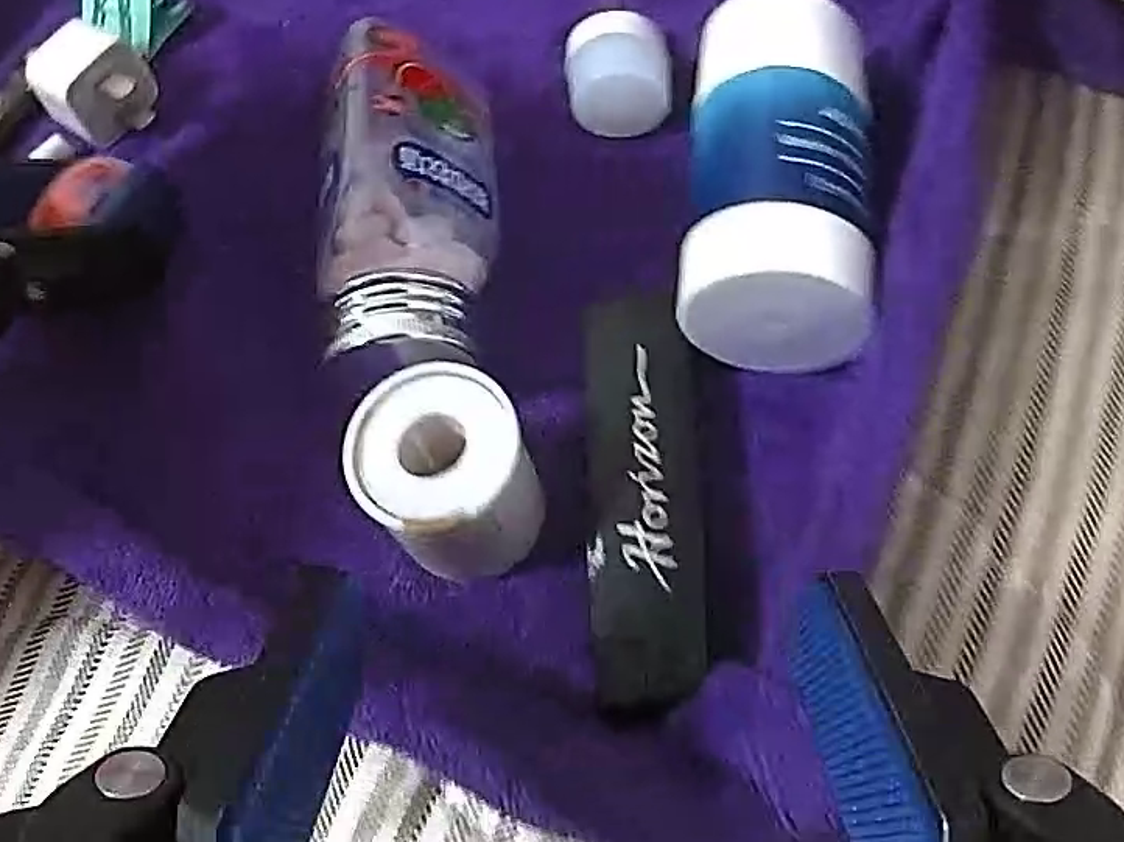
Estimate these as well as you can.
Between the black case near (645, 500) and the white roll near (442, 469), the distance is 1.4 in.
The real-world width of the black case is close to 0.7 in.
